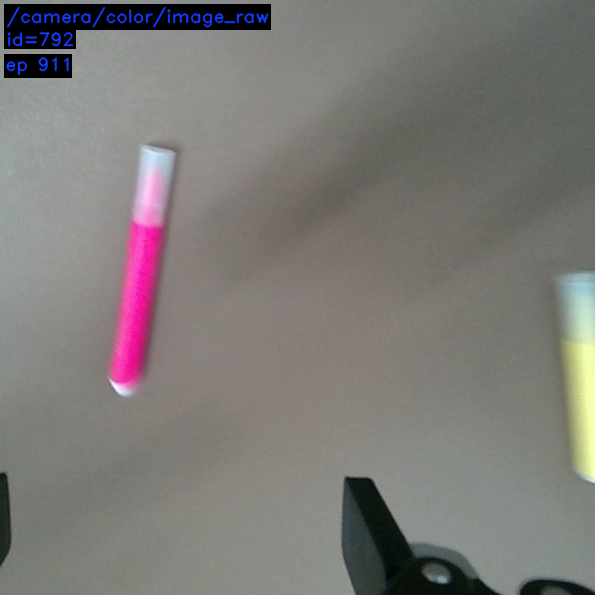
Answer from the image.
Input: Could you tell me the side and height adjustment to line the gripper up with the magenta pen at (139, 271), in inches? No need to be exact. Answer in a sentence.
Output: Lining up the fingers on the magenta pen at (139, 271) means moving them 1 inch to the left and 2 inches up.
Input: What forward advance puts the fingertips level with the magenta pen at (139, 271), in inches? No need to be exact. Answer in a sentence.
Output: In the gripper's forward direction, the gap from the tips to the magenta pen at (139, 271) measures 6 inches.
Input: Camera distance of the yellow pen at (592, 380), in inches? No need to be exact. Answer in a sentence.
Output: The distance between the camera and the yellow pen at (592, 380) comes out to 12 inches.
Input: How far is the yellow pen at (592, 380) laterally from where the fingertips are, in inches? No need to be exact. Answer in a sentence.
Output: With respect to the gripper tips, the lateral displacement of the yellow pen at (592, 380) is 8 inches to the right.
